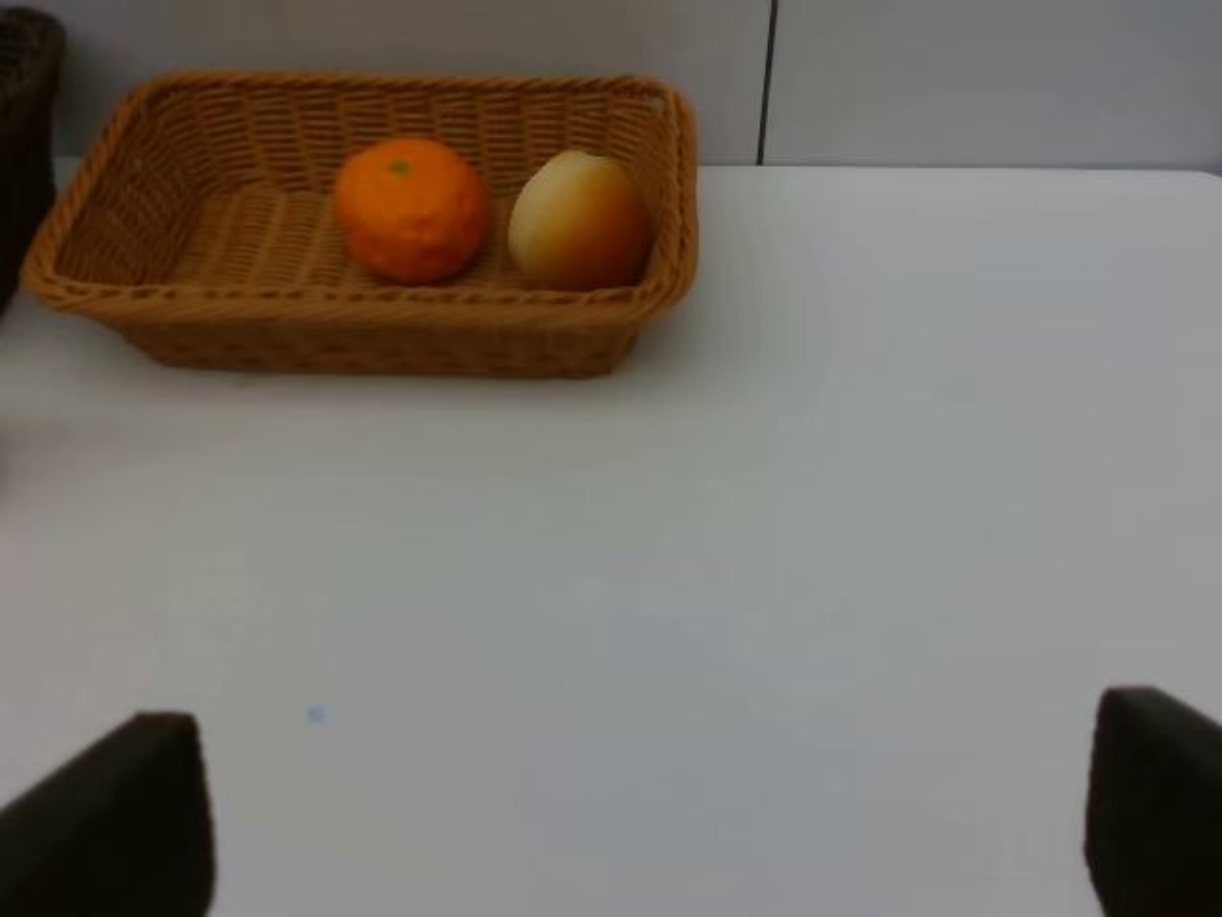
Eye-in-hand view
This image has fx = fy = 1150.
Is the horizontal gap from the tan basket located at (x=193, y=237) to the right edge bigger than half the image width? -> Yes
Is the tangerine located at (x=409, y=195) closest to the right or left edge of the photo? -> Left
